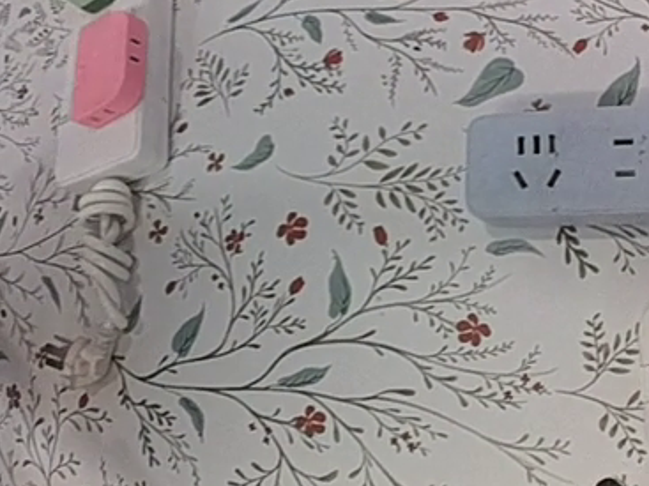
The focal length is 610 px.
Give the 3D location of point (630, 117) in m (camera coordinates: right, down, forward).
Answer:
(0.118, -0.048, 0.210)

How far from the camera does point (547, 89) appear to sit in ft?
0.836

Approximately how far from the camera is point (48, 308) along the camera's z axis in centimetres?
38.5

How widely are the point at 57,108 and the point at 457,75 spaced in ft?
1.013

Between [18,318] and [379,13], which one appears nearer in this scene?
[379,13]

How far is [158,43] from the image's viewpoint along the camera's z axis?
356mm

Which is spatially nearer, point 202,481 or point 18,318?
point 202,481

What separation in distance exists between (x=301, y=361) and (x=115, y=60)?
0.197m

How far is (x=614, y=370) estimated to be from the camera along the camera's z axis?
0.724 ft

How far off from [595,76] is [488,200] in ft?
0.268

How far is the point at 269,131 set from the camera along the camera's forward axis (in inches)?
12.74

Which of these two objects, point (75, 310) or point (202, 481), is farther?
point (75, 310)

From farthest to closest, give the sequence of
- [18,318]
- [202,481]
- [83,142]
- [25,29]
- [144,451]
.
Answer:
1. [25,29]
2. [18,318]
3. [83,142]
4. [144,451]
5. [202,481]

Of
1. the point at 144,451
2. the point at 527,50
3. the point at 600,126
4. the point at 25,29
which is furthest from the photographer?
the point at 25,29

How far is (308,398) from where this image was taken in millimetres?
282

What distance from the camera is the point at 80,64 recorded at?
34.8cm

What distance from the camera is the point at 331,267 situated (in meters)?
0.290

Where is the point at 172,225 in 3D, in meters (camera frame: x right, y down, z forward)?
(-0.088, -0.010, 0.344)

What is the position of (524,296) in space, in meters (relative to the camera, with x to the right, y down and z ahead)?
(0.084, 0.023, 0.244)

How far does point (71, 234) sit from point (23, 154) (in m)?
0.106

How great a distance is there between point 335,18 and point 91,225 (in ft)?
0.619

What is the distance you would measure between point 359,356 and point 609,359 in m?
0.111

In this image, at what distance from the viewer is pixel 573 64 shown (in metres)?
0.251
